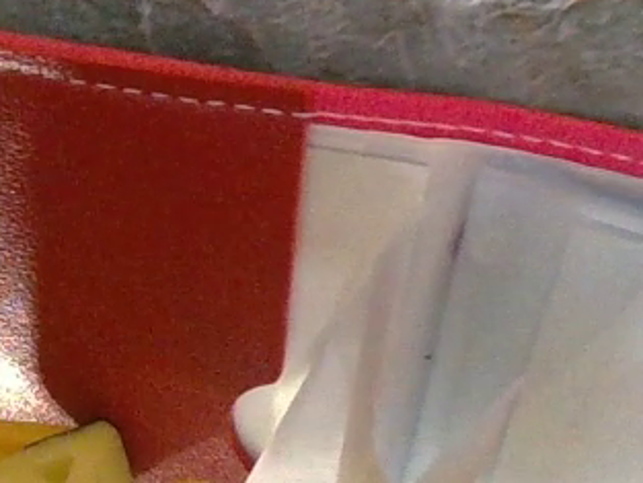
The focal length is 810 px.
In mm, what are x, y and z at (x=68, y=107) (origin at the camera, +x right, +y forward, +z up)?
(-29, 91, 15)

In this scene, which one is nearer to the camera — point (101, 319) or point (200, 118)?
point (200, 118)

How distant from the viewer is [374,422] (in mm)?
103

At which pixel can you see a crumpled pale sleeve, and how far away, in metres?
(366, 449), 0.104 metres

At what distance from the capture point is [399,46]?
8.5 cm

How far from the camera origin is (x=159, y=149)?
92mm

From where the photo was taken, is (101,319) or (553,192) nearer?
(553,192)

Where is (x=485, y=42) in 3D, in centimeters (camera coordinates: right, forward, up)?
(1.7, 8.2, 2.1)

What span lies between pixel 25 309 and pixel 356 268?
1.93 inches

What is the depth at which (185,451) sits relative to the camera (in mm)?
118

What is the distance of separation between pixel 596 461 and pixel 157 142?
6.6 cm

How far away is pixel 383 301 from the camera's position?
0.096 meters

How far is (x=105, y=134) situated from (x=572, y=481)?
0.072 meters

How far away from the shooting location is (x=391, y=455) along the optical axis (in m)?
0.104

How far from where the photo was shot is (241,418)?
11.1 cm

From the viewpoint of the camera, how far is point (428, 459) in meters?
0.105

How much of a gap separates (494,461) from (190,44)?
2.51 inches
